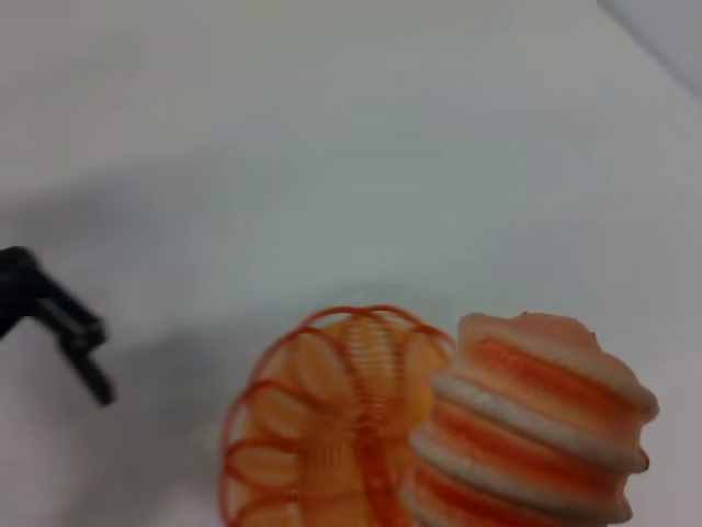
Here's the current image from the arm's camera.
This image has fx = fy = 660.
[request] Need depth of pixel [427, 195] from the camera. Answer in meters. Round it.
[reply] 0.44 meters.
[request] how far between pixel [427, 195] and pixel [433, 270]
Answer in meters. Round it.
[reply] 0.06 meters.
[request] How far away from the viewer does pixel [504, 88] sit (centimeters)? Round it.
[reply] 50 centimeters.
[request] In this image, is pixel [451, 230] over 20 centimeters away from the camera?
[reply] Yes.
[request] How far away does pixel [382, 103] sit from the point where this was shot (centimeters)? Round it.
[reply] 50 centimeters.
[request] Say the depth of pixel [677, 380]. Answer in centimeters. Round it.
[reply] 35 centimeters.
